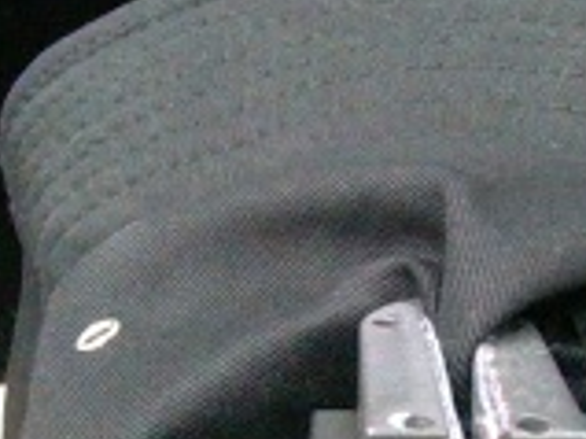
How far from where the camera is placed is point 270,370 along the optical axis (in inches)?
4.29

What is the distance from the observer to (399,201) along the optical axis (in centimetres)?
13.4

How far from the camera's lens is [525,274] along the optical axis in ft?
0.365

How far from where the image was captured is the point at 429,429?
0.079 meters
